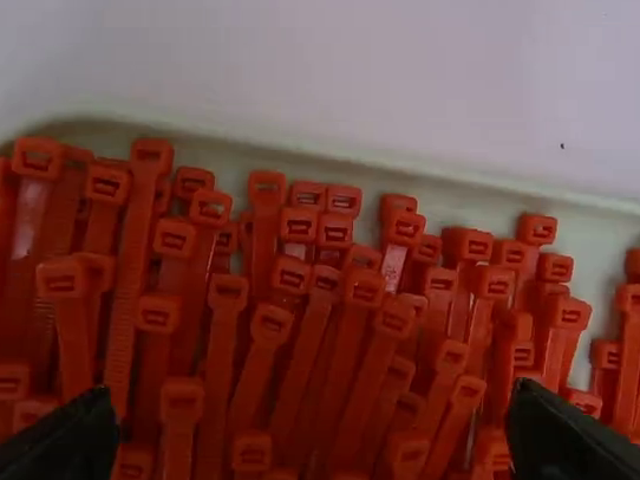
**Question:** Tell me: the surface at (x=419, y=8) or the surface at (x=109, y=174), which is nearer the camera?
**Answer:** The surface at (x=109, y=174).

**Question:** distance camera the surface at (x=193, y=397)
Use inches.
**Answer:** Somewhere near 4.1 in.

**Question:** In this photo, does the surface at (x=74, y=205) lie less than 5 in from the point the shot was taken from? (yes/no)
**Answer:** yes

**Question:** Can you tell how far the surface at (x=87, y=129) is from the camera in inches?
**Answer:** 4.2 in from the camera.

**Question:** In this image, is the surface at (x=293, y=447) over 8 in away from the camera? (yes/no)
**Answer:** no

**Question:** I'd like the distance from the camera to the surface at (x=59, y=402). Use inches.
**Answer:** It's roughly 4.1 in from the lens.

